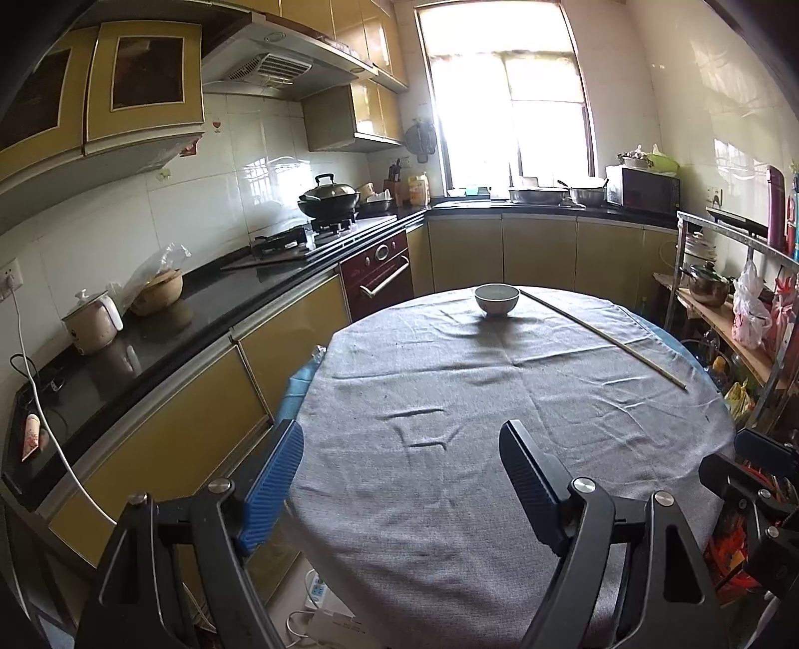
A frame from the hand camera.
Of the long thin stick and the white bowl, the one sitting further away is the white bowl.
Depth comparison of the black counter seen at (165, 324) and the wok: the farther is the wok.
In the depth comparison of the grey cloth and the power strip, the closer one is the grey cloth.
